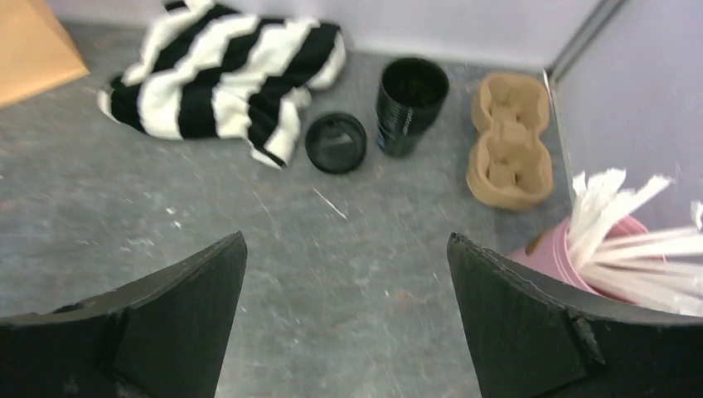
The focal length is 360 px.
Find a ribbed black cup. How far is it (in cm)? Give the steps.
Pixel: (414, 89)
Edge pixels: (400, 157), (420, 58)
Apparent size = √((420 − 400)² + (157 − 58)²) = 101 px
Actual size ≈ 14.4 cm
Depth = focal length × actual size ÷ apparent size = 360 × 14.4 ÷ 101 = 51.3 cm
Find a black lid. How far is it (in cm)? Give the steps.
Pixel: (335, 138)
Edge pixels: (305, 143), (366, 143)
Apparent size = 366 − 305 = 61 px
Actual size ≈ 9.2 cm
Depth = focal length × actual size ÷ apparent size = 360 × 9.2 ÷ 61 = 54.3 cm
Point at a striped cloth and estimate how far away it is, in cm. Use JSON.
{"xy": [220, 80], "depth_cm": 55.1}
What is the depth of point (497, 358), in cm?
10.0
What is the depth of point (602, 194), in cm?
34.2
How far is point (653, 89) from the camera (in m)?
0.472
